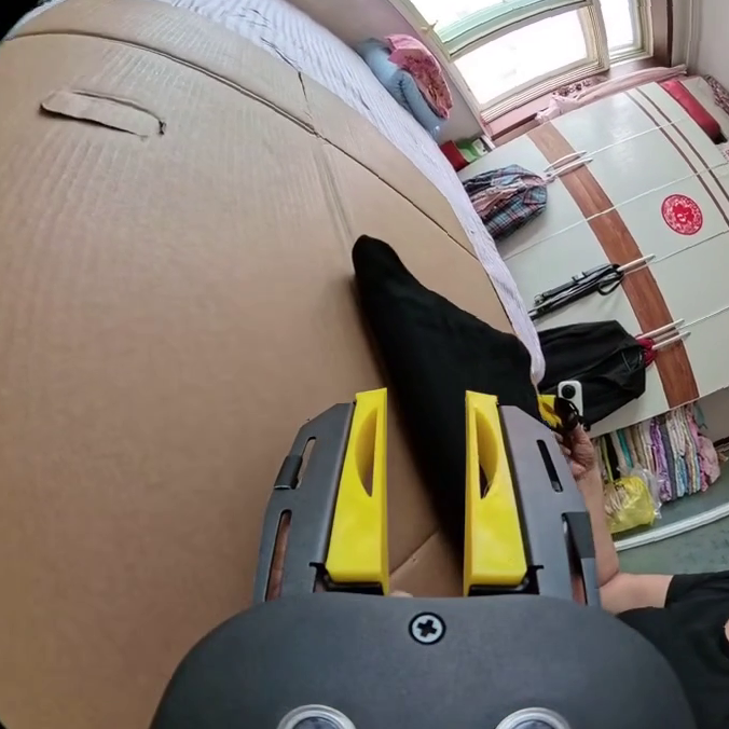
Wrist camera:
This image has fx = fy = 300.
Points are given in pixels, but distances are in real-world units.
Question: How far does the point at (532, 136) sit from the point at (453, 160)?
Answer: Straight line: 929 millimetres.

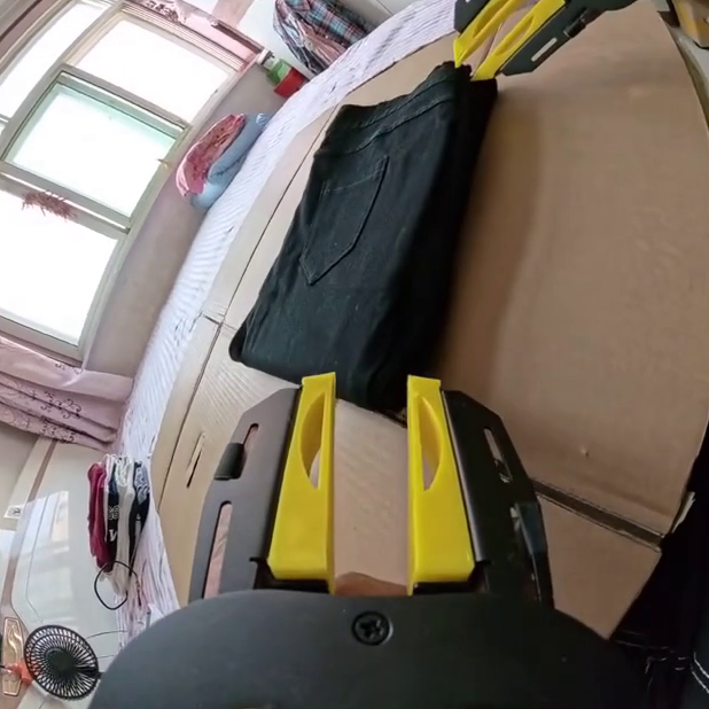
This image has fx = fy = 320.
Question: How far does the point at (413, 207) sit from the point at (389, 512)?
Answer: Straight line: 296 millimetres.

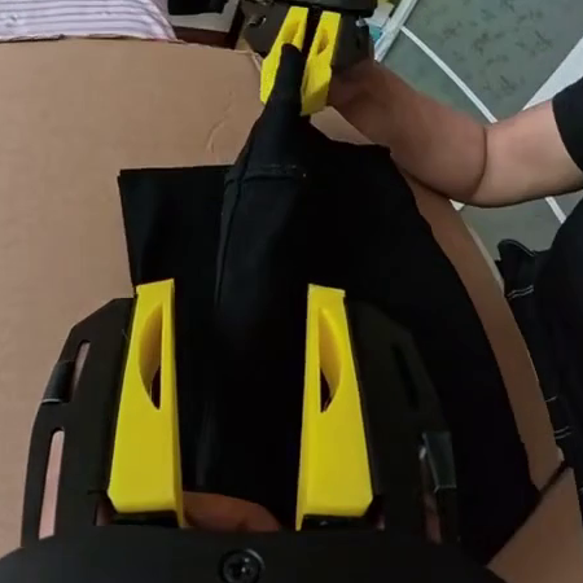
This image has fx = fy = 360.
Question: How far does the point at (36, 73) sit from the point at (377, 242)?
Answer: Straight line: 525 millimetres.

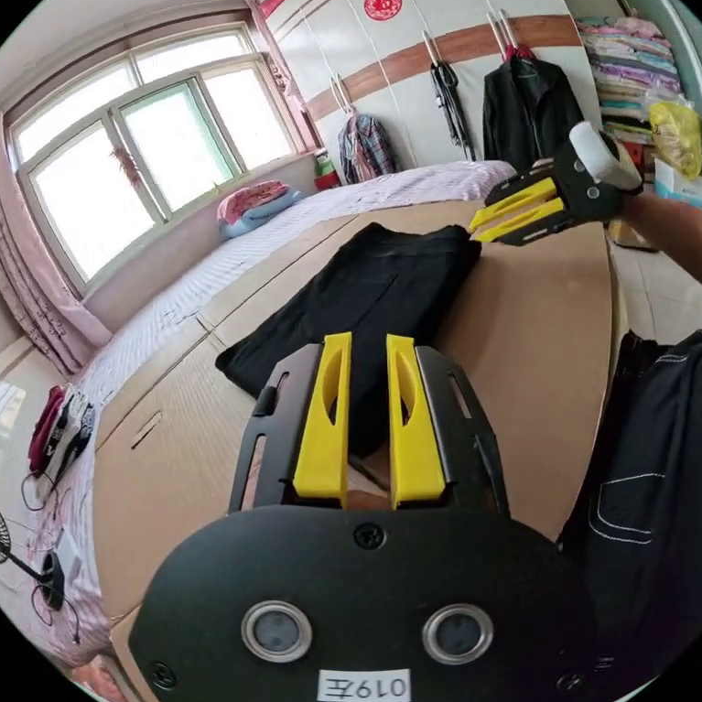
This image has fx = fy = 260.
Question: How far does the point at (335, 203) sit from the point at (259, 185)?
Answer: Straight line: 1295 millimetres.

